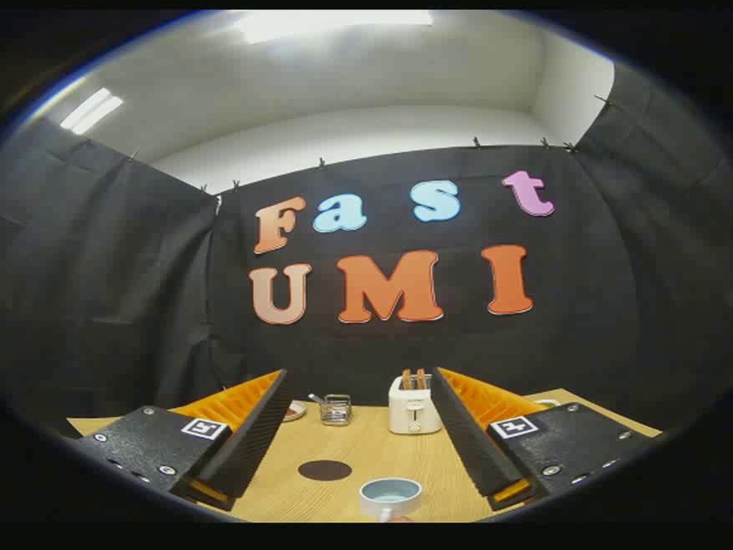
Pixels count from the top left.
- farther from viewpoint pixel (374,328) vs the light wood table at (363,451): pixel (374,328)
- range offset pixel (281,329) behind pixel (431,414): 595 mm
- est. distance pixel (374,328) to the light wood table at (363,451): 549 mm
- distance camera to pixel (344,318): 1063 mm
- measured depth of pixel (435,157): 1090 mm
